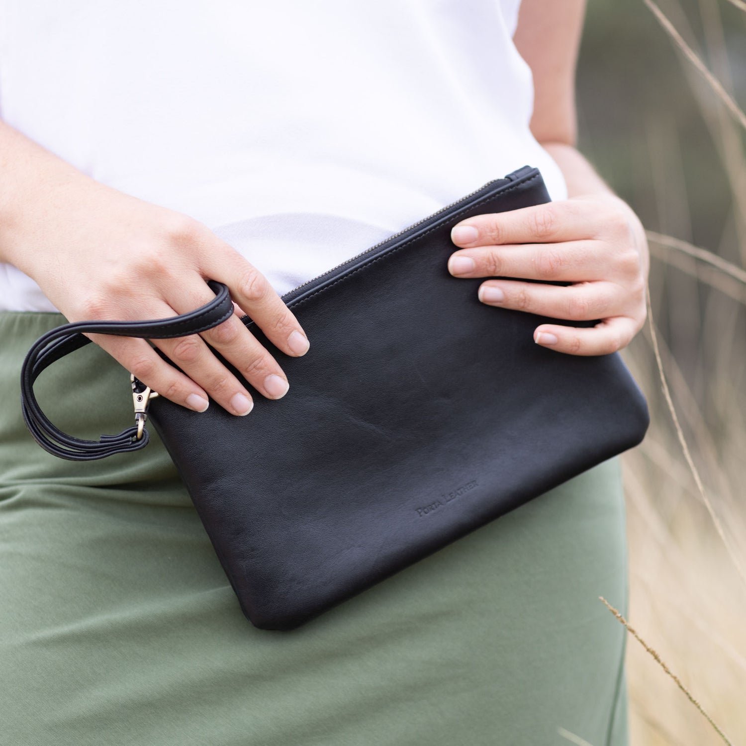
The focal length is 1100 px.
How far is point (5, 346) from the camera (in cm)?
57.6
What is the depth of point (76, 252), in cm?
50.9
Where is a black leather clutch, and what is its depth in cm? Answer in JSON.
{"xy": [375, 421], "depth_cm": 55.9}
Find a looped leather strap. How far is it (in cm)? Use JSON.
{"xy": [77, 341], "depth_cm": 52.8}
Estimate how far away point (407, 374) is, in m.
0.565
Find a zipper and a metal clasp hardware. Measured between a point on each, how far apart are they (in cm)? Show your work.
Zipper: pixel (410, 228), depth ≈ 56.1 cm
Metal clasp hardware: pixel (141, 402), depth ≈ 52.3 cm
Offset in the image plane ≈ 15.6 cm
Depth offset = 56.1 - 52.3 = 3.8 cm
Total distance = √(offset in the image plane² + depth offset²) = √(15.6² + 3.8²) = 16.1 cm
